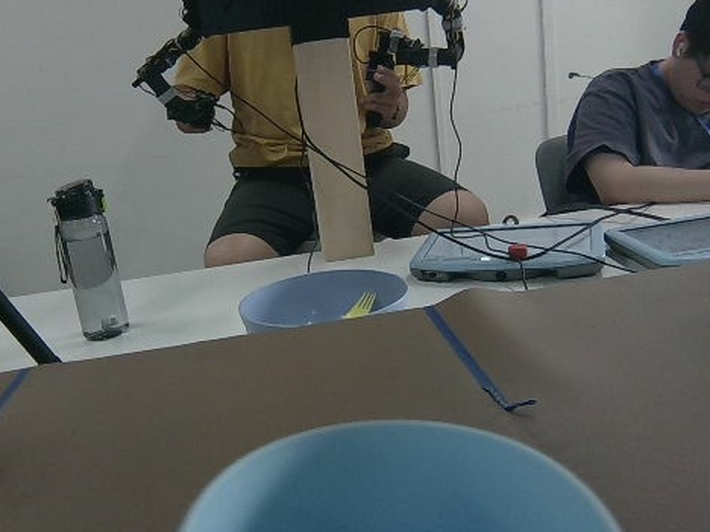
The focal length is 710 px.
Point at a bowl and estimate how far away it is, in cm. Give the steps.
Pixel: (308, 299)
Edges: (238, 310), (406, 282)
Apparent size = sqrt((406 - 238)^2 + (310 - 282)^2) = 170 px
Actual size: about 19.7 cm
Distance = focal length * actual size / apparent size = 710 * 19.7 / 170 = 82.3 cm
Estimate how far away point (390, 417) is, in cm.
50.6
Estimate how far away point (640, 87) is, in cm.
155.8
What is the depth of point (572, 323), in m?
0.625
